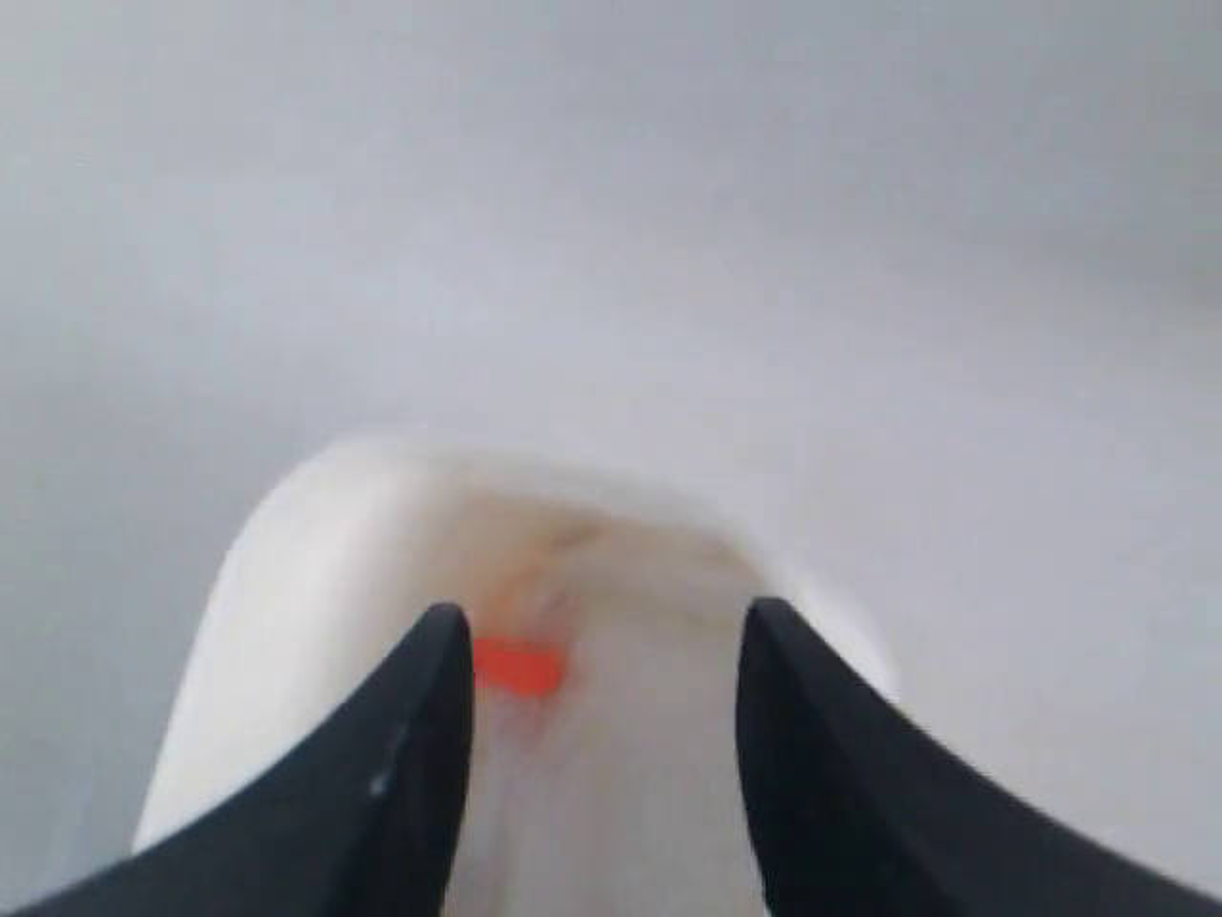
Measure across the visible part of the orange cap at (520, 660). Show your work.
True size ≈ 2.1 cm
Endpoints: (520, 639), (520, 696)
Apparent size = 696 − 639 = 57 px
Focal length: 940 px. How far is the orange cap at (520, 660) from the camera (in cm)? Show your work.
Distance = focal length × true size / apparent size = 940 × 2.1 / 57 = 34.6 cm
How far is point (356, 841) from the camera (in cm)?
6.9
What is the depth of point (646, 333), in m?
0.384
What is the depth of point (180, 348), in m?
0.509
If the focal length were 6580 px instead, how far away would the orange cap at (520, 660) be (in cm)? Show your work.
Distance = focal length × true size / apparent size = 6580 × 2.1 / 57 = 242.4 cm
